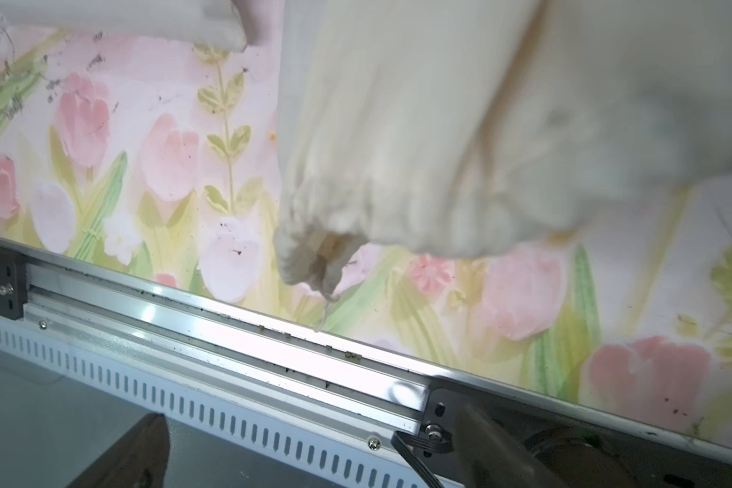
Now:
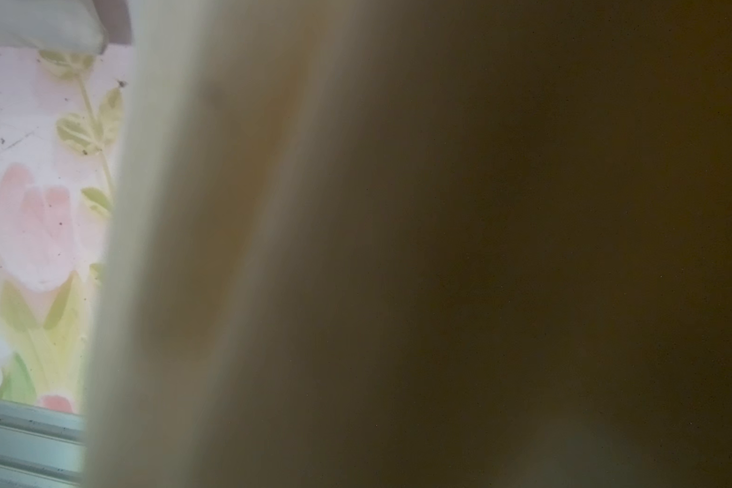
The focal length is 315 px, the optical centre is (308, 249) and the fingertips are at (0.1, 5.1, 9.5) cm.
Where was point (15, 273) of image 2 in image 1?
[152, 187]
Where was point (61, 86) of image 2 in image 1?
[205, 67]
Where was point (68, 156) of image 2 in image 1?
[201, 112]
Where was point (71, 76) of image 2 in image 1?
[212, 62]
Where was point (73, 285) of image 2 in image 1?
[191, 199]
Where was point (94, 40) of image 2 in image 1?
[241, 43]
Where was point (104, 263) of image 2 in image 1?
[214, 186]
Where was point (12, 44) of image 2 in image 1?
[184, 38]
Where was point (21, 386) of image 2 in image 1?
[143, 265]
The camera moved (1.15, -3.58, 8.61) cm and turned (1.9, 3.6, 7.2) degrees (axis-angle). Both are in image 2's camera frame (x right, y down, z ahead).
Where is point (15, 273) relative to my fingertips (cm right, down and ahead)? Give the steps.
In image 1: (152, 187)
Lens distortion: small
Without the rotation = (152, 187) rotated by (-1.9, -3.6, -7.2) degrees = (121, 218)
Shift in x = 121 − 15 = 106 px
Pixels from centre = 121 − 308 = -187 px
Depth = (focal length × move right − pixels from centre × move ahead) / shift = (315 × 1.15 − (-187) × 8.61) / 106 = (362.25 − (-1610.07)) / 106 = 1972.32 / 106 = 18.6 cm
Right of the camera = (x − centre x) × depth / focal length = (15 − 308) × 18.6 / 315 = -17.3 cm
Down from the camera = (y − centre y) × depth / focal length = (273 − 249) × 18.6 / 315 = 1.4 cm
From the fingertips = (right, down, depth) − fingertips = (-17.3, 1.4, 18.6) − (0.1, 5.1, 9.5) = (-17.4, -3.7, 9.1) cm
Between the fingers? no
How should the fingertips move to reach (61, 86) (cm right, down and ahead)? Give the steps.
In image 1: (205, 67)
Lens distortion: small
Without the rotation = (205, 67) rotated by (-1.9, -3.6, -7.2) degrees = (163, 92)
Shift in x = 163 − 61 = 102 px
Pixels from centre = 163 − 308 = -145 px
Depth = (focal length × move right − pixels from centre × move ahead) / shift = (315 × 1.15 − (-145) × 8.61) / 102 = (362.25 − (-1248.45)) / 102 = 1610.7 / 102 = 15.8 cm
Right of the camera ≈ -12.4 cm
Down from the camera ≈ -7.6 cm
From the fingertips = (right, down, depth) − fingertips = (-12.4, -7.6, 15.8) − (0.1, 5.1, 9.5) = (-12.5, -12.7, 6.3) cm
Between the fingers? no
